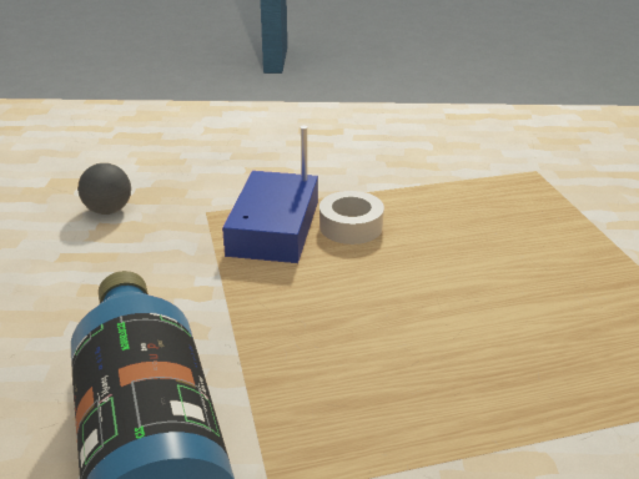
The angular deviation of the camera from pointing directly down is 57°.
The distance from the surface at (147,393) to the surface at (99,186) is 0.279 m.
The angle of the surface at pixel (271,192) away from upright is 90°.
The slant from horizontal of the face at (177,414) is 24°.
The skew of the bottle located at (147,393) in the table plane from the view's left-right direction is 71°.
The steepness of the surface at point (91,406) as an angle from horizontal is 44°.
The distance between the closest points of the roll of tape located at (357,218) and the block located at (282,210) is 0.007 m.
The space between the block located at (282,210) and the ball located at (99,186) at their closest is 0.093 m.
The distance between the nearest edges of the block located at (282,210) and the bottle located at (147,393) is 0.091 m.
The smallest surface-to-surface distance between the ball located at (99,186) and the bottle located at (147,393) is 0.142 m.
